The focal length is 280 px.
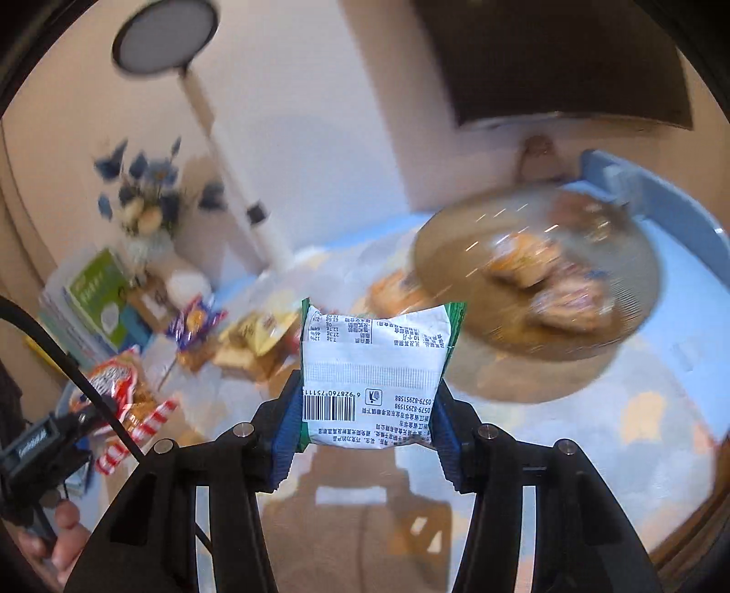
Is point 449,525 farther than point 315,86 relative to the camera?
No

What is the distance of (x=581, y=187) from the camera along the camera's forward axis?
1.300ft

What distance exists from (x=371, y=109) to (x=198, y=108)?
0.923 ft

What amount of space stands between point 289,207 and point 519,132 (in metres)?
0.469

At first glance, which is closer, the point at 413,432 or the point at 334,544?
the point at 413,432

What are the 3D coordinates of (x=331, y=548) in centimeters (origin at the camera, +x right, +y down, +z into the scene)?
(-2.2, 18.1, 15.2)

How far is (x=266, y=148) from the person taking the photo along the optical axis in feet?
1.362

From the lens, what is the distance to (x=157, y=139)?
35.0 cm

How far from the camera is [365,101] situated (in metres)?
0.378

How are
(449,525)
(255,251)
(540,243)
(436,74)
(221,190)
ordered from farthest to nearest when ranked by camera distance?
(255,251) > (221,190) > (436,74) > (540,243) > (449,525)

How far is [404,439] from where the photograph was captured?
0.100 metres

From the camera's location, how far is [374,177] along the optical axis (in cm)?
46.7

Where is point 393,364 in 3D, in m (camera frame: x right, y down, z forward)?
(0.012, 0.022, 0.104)

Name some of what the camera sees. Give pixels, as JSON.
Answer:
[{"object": "brown glass bowl", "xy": [437, 283]}]

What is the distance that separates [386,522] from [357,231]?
47.6cm

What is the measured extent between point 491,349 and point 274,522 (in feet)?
0.808

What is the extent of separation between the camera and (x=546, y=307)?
0.682 ft

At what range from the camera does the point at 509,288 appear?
273 mm
